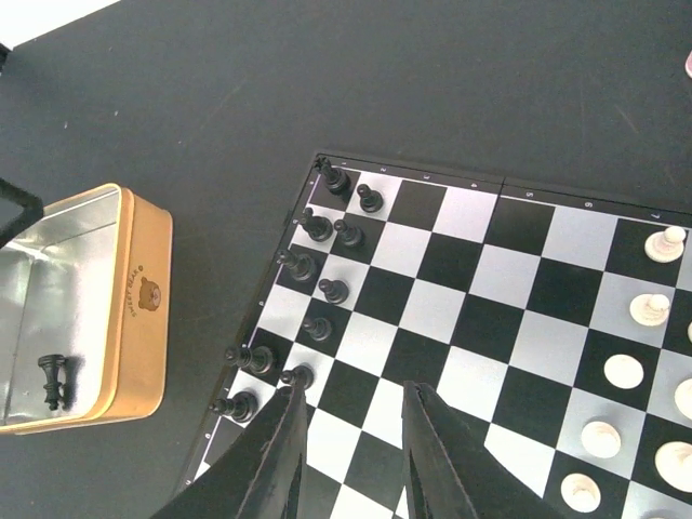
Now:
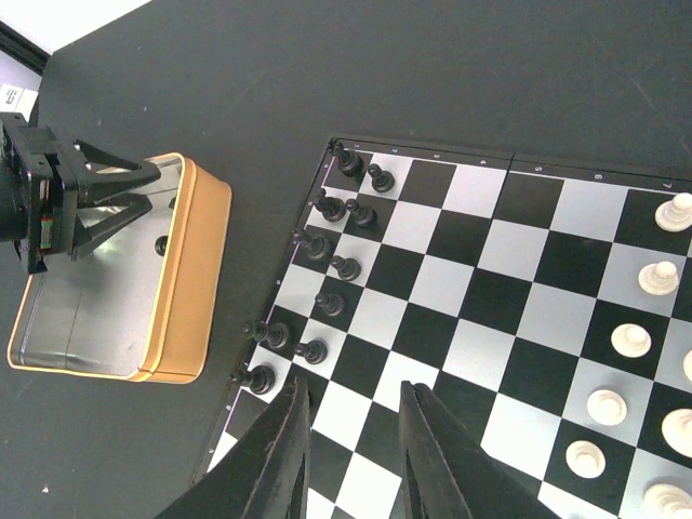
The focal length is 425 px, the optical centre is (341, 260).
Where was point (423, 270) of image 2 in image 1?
[413, 295]
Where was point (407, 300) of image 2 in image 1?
[397, 325]
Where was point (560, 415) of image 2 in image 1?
[554, 447]
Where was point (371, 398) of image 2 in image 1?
[360, 427]
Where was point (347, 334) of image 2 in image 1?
[335, 360]
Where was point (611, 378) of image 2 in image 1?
[604, 410]
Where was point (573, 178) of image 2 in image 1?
[564, 206]
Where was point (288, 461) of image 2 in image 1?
on the gripper
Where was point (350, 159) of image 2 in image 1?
[338, 177]
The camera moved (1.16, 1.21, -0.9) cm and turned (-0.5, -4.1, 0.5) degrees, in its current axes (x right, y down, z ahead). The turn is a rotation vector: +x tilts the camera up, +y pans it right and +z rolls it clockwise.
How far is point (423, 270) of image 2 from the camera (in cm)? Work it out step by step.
Match in image 1: (413, 295)
Lens distortion: small
Corrected for the turn = (413, 295) rotated by (0.5, 4.1, -0.5) degrees = (445, 291)
Shift in x = 445 − 423 = 22 px
Pixels from centre = 445 − 341 = 104 px
Depth = (focal length × move right − pixels from centre × move ahead) ÷ shift = (425 × 1.16 − 104 × (-0.9)) ÷ 22 = (493 − (-93.6)) ÷ 22 = 586.6 ÷ 22 = 26.7 cm
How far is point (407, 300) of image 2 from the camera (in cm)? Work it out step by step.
Match in image 1: (397, 325)
Lens distortion: small
Corrected for the turn = (397, 325) rotated by (0.5, 4.1, -0.5) degrees = (429, 321)
Shift in x = 429 − 407 = 22 px
Pixels from centre = 429 − 341 = 88 px
Depth = (focal length × move right − pixels from centre × move ahead) ÷ shift = (425 × 1.16 − 88 × (-0.9)) ÷ 22 = (493 − (-79.2)) ÷ 22 = 572.2 ÷ 22 = 26.0 cm
